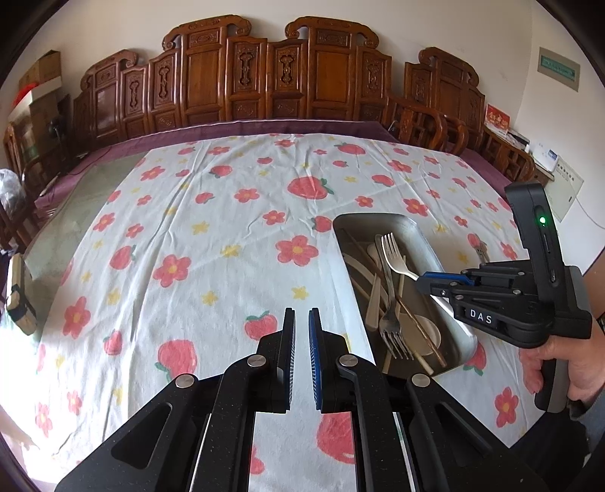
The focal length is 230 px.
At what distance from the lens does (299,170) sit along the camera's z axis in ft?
1.504

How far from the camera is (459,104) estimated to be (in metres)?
1.033

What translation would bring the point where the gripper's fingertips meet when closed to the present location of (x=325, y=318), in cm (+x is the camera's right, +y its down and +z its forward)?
(2.6, 3.2, 11.9)

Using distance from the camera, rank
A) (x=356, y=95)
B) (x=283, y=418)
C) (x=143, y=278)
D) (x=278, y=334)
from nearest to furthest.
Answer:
1. (x=278, y=334)
2. (x=283, y=418)
3. (x=143, y=278)
4. (x=356, y=95)

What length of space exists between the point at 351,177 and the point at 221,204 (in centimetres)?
26.6

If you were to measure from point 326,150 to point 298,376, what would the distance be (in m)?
0.514

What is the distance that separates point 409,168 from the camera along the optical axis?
52.4 centimetres

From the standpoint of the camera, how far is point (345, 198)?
1.325 ft

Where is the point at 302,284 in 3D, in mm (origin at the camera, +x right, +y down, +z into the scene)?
(1, 32, 277)

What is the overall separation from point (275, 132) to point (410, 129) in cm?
62.7

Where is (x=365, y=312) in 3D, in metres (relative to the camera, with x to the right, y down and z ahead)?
(0.065, 0.057, 0.231)

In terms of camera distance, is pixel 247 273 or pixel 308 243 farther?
pixel 308 243

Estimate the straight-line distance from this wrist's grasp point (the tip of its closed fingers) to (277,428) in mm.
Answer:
128

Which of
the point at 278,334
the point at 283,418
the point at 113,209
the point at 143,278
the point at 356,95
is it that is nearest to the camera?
the point at 278,334

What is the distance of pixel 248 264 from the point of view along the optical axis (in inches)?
11.47

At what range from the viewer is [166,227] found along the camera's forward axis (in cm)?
33.0

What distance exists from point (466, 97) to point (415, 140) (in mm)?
829

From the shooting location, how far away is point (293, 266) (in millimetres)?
295

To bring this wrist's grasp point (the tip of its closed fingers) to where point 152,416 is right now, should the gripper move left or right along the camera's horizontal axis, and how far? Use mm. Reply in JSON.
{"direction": "left", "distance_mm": 46}

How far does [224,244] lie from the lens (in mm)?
312

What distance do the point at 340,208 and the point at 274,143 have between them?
0.313 meters

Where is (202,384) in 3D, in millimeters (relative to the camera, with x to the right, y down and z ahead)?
(-36, 46, 70)

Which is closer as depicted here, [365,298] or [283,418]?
[283,418]

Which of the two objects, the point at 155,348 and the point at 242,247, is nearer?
the point at 155,348

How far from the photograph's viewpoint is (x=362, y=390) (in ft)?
0.210

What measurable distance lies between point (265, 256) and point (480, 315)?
25.3 centimetres

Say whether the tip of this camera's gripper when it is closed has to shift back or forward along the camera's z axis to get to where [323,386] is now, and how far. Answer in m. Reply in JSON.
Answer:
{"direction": "back", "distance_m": 0.059}
